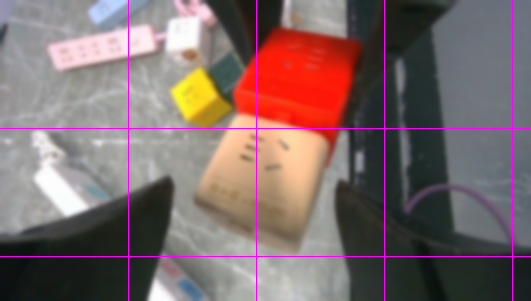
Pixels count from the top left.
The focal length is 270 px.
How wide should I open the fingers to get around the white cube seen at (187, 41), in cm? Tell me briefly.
7.2 centimetres
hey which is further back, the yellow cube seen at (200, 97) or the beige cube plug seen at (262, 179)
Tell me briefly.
That's the yellow cube.
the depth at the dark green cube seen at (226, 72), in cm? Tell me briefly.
About 38.7 centimetres.
